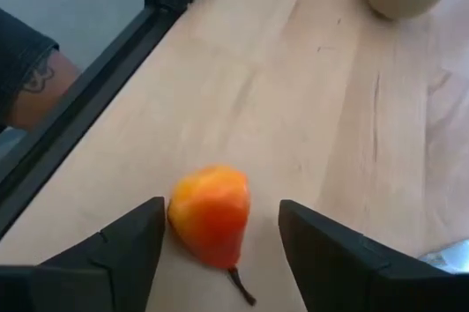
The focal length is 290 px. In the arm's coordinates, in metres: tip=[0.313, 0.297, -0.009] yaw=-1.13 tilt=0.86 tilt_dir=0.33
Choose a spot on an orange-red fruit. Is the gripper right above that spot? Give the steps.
Orange-red fruit: pixel (210, 217)
Spot straight below the gripper: (227, 208)
Error right in the picture ≈ -0.009 m
Error up in the picture ≈ -0.007 m
Picture right, in the arm's axes = (cos(yaw), sin(yaw)) = (cos(-1.13), sin(-1.13)) = (0.427, -0.904)
Picture up, in the arm's axes = (-sin(yaw), cos(yaw)) = (0.904, 0.427)
Move = error right × picture right + error up × picture up = -0.009 × (0.427, -0.904) + (-0.007) × (0.904, 0.427) = (-0.010, 0.005) m
Target = tip + move = (0.313, 0.297) + (-0.010, 0.005) = (0.303, 0.302) m
Length of the move = √((-0.010)² + 0.005²) = 0.011 m
Lined up (within 0.02 m)? 0.011 < 0.02, so yes
